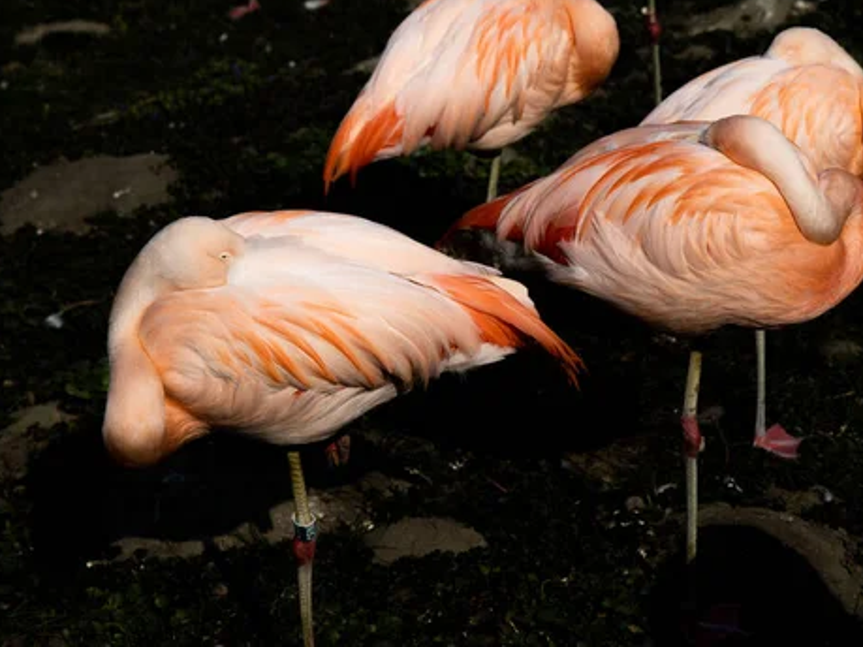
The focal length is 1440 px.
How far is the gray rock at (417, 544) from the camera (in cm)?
444.5
